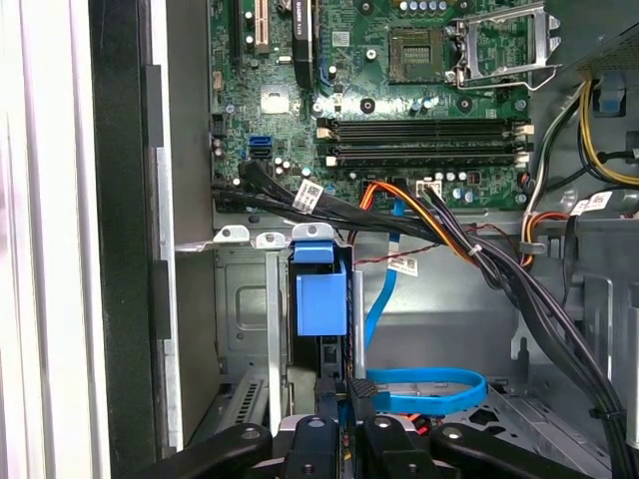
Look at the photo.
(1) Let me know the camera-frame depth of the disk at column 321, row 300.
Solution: approx. 16.8 cm
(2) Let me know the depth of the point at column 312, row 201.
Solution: approx. 23.7 cm
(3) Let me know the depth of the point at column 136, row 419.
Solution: approx. 15.3 cm
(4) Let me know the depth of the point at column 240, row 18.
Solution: approx. 29.5 cm
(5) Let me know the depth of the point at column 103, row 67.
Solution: approx. 14.7 cm
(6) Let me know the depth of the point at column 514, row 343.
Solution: approx. 27.0 cm
